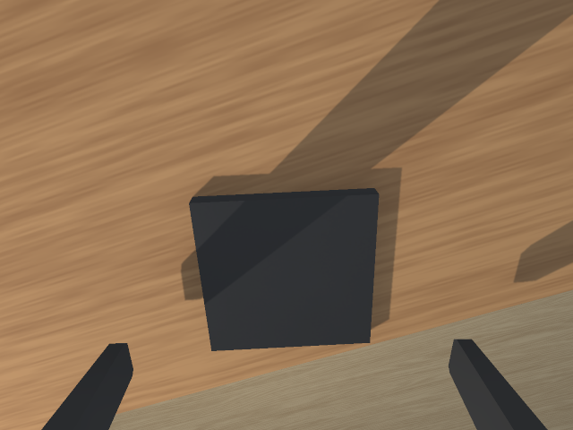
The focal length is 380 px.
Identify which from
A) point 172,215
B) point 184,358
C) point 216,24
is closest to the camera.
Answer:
point 216,24

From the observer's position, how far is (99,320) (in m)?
0.131

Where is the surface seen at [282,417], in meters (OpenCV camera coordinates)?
(-0.015, 0.754, 1.408)

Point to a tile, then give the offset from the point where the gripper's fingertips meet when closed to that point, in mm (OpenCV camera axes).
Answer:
(286, 267), offset (-1, -27, 0)

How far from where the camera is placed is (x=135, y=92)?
0.102 m

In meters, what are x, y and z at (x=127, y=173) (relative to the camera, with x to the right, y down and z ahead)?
(-0.047, -0.012, 0.111)

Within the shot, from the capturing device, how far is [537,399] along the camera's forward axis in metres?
1.409

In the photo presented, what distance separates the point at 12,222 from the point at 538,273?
0.171 metres

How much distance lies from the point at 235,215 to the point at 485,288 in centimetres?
9.0

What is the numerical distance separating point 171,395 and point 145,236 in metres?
0.069

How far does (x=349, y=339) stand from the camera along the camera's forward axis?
5.16 inches

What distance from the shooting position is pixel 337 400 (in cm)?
138.2

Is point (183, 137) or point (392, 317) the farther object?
point (392, 317)

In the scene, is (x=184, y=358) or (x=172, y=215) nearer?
(x=172, y=215)

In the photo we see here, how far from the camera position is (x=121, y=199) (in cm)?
11.4

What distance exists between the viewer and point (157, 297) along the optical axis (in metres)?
0.128

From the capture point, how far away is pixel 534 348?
131.1cm

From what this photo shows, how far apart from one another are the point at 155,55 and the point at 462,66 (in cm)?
8.2
